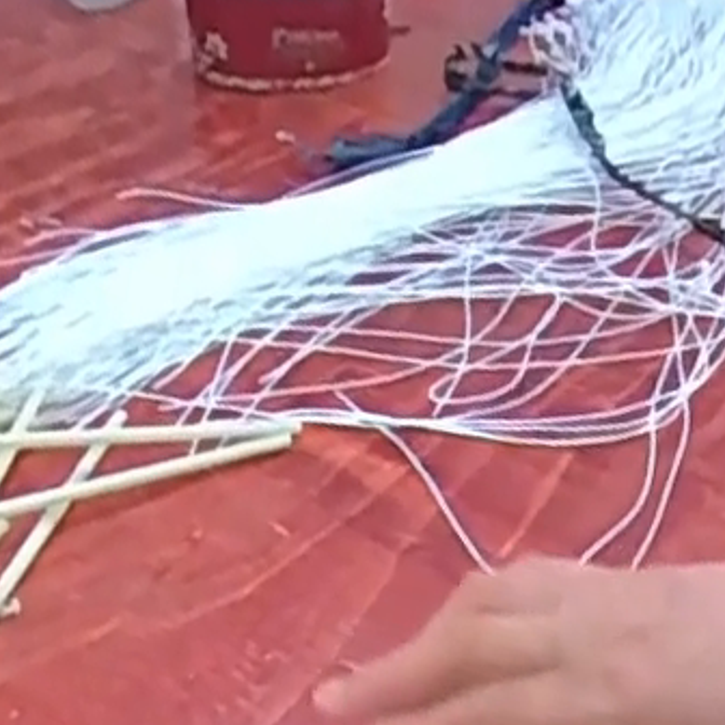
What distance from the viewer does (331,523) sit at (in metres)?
0.476

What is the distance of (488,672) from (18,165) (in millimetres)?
449

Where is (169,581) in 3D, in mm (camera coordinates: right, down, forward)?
(-68, 77, 448)

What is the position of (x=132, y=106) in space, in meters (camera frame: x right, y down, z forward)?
(-0.137, -0.152, 0.781)

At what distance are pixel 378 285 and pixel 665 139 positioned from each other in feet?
0.701

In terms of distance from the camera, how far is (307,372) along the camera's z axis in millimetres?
545

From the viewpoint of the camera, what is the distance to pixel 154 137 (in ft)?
2.420

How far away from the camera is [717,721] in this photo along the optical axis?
1.056 ft

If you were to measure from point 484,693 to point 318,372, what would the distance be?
221 millimetres

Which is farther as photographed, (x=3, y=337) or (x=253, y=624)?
(x=3, y=337)

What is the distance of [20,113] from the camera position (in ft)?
2.515

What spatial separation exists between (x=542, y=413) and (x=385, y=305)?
0.334ft

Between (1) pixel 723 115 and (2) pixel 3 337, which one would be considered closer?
(2) pixel 3 337

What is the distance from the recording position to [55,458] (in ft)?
1.605

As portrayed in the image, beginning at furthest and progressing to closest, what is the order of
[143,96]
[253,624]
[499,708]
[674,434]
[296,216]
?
[143,96]
[296,216]
[674,434]
[253,624]
[499,708]

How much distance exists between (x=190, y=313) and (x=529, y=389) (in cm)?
15.0

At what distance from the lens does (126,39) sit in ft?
2.723

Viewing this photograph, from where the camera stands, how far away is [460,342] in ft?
1.856

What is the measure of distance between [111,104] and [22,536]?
1.281 feet

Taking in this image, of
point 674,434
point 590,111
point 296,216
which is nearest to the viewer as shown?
point 674,434

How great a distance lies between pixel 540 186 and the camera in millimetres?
657

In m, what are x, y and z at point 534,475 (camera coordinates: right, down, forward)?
(0.067, 0.044, 0.492)
